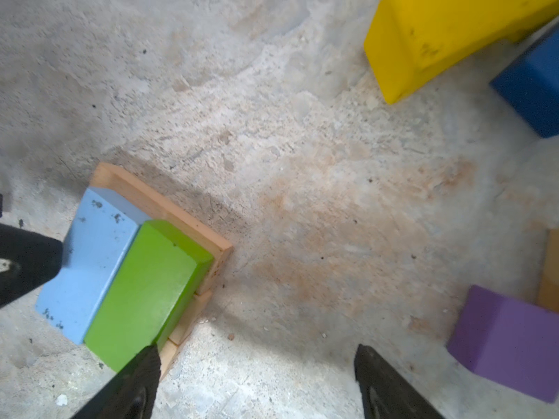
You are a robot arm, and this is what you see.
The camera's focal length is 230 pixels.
Given the green bar at <146, 290> and the purple cube at <513, 340>, the object closer to the gripper's fingertips is the green bar.
Since the yellow bar at <433, 39> won't move, the green bar at <146, 290> must go to the right in the image to meet it.
Toward the yellow bar at <433, 39>, the green bar at <146, 290> must move in the image in this vertical direction: up.
